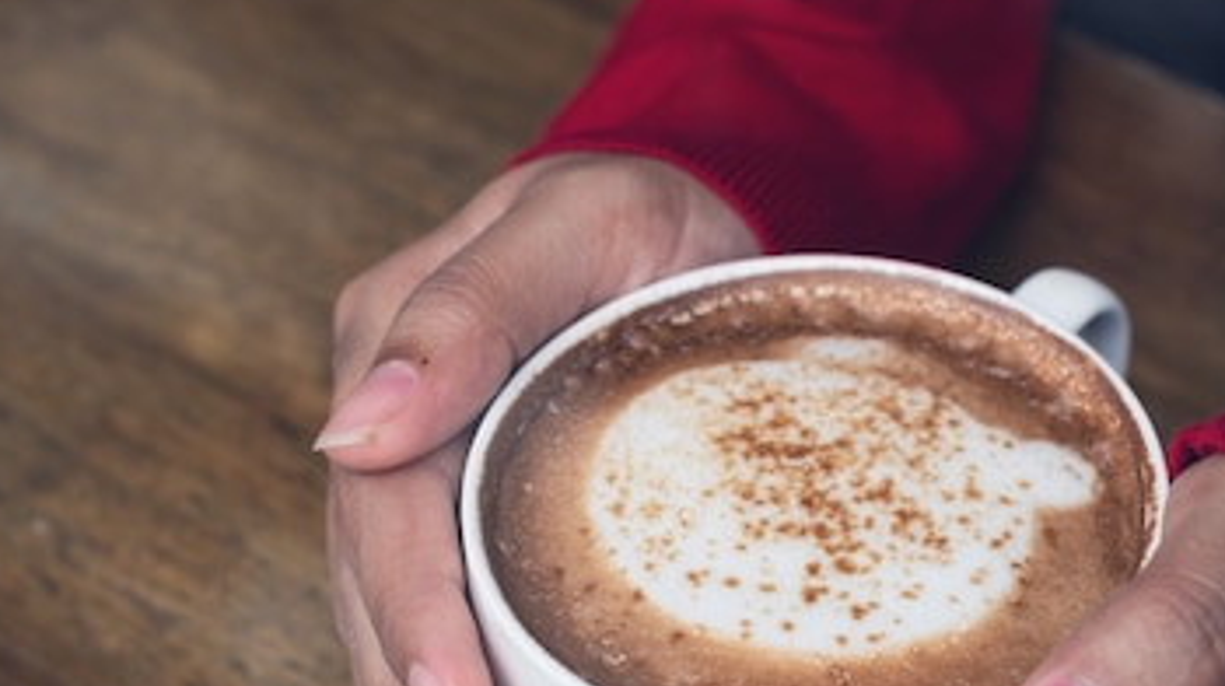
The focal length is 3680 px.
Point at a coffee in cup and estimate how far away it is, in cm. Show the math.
Position in the image: (792, 523)
Edge pixels: (484, 635), (1128, 397)
Span in pixels = sqrt((1128 - 484)^2 + (635 - 397)^2) = 687 px
True span ≈ 10.3 cm
Distance from the camera = focal length * true span / span in pixels = 3680 * 10.3 / 687 = 55.2 cm
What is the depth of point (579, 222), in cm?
62.4
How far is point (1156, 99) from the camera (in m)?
0.736
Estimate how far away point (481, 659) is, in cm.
54.9
